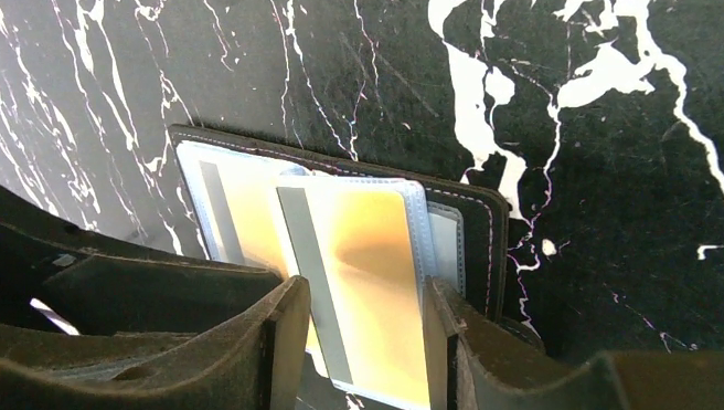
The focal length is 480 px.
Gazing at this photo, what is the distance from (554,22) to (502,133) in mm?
28

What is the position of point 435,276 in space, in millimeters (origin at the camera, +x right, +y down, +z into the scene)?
(22, 22, 142)

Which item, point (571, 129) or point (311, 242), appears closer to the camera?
point (571, 129)

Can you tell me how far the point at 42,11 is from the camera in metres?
0.264

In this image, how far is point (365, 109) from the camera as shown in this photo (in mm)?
145

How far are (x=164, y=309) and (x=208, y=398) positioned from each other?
14.0 cm

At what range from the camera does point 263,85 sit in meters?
0.171

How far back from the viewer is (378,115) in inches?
5.61

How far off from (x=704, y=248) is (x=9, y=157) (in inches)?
20.89

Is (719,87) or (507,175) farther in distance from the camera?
(507,175)

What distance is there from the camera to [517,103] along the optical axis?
4.43 inches

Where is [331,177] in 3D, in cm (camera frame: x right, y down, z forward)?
(-1.0, -0.9, 15.7)

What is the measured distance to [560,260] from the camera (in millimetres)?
122

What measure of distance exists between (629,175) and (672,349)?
1.83 inches

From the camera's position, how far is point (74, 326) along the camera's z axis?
18.9cm

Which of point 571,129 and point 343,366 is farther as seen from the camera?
point 343,366

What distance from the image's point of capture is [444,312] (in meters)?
0.106

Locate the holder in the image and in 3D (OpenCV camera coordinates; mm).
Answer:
[472,208], at (30, 1, 128)
